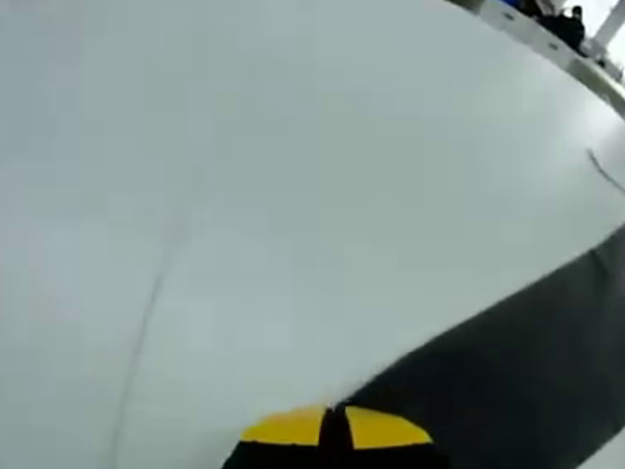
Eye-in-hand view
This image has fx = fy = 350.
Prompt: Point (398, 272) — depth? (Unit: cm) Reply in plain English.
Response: Point (398, 272) lies at roughly 16.5cm from the camera.

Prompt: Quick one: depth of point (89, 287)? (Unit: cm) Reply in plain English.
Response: Point (89, 287) lies at roughly 12.2cm from the camera.

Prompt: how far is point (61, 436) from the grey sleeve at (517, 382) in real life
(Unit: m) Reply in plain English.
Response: Measured point to point, the grey sleeve at (517, 382) and point (61, 436) are 0.202m apart.

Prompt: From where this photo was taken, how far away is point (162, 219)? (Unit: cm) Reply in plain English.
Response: The depth of point (162, 219) is 14.9cm.

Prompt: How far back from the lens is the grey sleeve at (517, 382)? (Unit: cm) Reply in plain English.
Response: The grey sleeve at (517, 382) sits 14.1cm from the camera.

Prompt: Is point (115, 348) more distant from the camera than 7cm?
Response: yes

